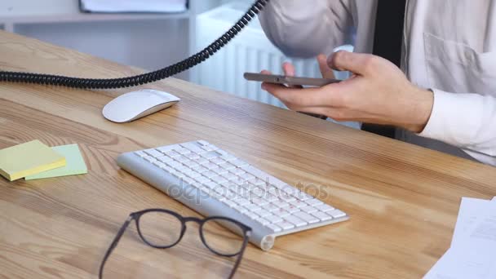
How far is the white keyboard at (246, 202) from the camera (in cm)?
82.2
